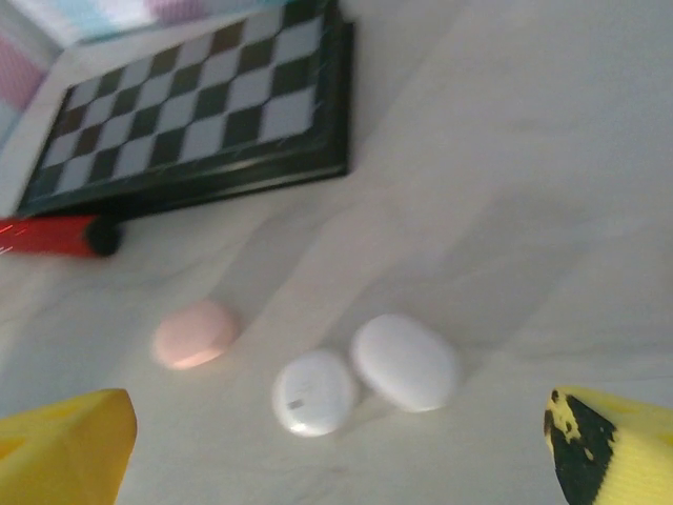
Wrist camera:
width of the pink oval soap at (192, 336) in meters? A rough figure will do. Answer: Approx. 0.04 meters
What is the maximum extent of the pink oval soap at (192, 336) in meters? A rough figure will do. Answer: Approx. 0.06 meters
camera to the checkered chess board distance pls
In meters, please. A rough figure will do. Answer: Approx. 0.35 meters
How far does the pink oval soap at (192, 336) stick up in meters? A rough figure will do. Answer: Approx. 0.03 meters
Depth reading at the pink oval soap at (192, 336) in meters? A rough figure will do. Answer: Approx. 0.29 meters
